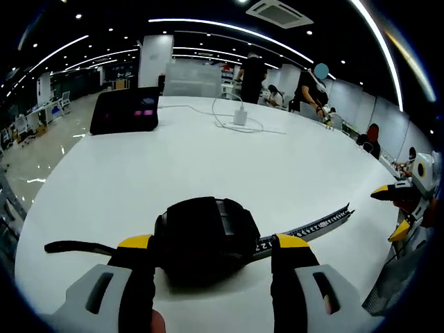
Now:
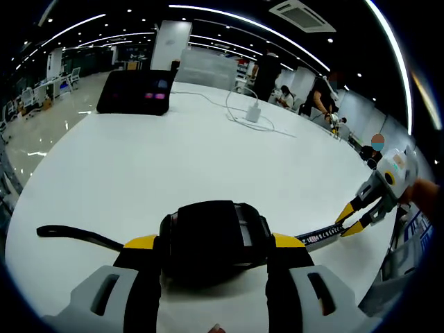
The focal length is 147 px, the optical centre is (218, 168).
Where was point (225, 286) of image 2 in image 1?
[224, 283]
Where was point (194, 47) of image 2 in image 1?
[178, 59]
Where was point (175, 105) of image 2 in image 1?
[164, 119]
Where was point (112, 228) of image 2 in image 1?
[114, 239]
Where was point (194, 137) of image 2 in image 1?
[184, 148]
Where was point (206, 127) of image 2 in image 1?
[195, 137]
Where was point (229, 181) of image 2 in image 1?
[221, 184]
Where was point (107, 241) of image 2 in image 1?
[110, 250]
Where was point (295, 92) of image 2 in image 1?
[283, 90]
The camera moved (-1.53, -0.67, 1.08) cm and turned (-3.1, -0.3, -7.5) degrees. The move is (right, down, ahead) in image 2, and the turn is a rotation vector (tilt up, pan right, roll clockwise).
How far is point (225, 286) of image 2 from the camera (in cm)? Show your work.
In image 1: (224, 283)
Lens distortion: too large to triangulate
Depth ≈ 11.7 cm
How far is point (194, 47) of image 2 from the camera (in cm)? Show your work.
In image 1: (178, 59)
Lens distortion: too large to triangulate
Depth ≈ 440.9 cm
